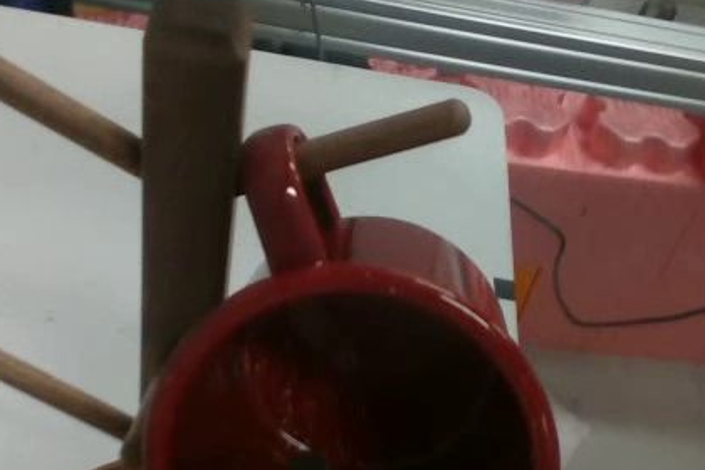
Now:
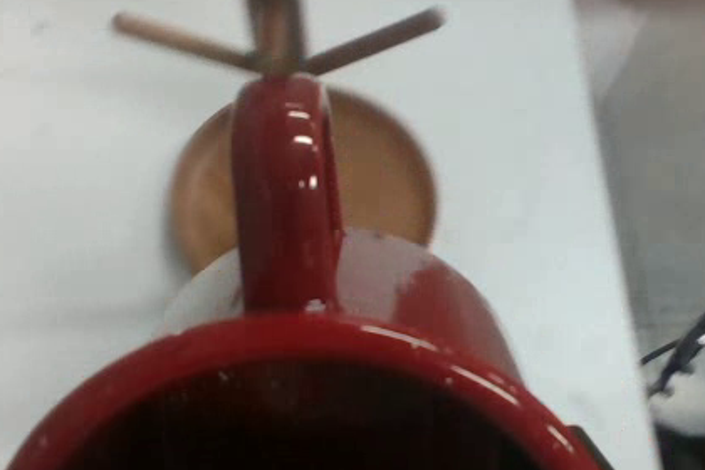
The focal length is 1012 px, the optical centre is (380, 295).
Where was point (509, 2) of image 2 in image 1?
hidden
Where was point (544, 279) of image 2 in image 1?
out of view
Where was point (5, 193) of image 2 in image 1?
out of view
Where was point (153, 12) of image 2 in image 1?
[59, 340]
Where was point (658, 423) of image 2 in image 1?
out of view
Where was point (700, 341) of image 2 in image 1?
out of view
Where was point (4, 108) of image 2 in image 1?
out of view
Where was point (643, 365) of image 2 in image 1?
out of view
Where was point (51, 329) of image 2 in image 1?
out of view
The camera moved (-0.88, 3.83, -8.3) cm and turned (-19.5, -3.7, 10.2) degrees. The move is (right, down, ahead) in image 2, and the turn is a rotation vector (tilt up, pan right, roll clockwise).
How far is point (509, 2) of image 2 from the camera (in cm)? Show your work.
Same point in image 1: hidden, so can't triangulate
Depth ≈ 63.7 cm
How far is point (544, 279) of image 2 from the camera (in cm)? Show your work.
Same point in image 1: out of view, so can't triangulate
Depth ≈ 56.2 cm
